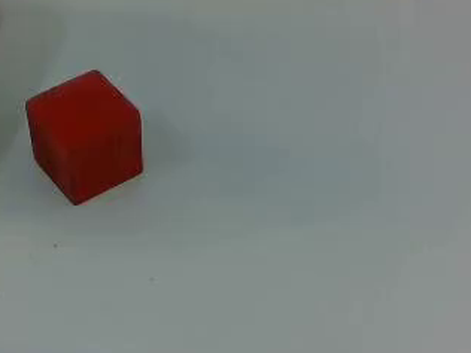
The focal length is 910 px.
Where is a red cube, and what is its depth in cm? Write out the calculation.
Pixel: (82, 121)
Edges: (61, 83), (113, 187)
Size in the image = √((113 − 61)² + (187 − 83)²) = 116 px
True size ≈ 6.7 cm
Distance = focal length × true size ÷ size in the image = 910 × 6.7 ÷ 116 = 52.6 cm
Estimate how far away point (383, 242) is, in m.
0.504
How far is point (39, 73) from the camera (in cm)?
61.2
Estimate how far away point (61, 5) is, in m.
0.660
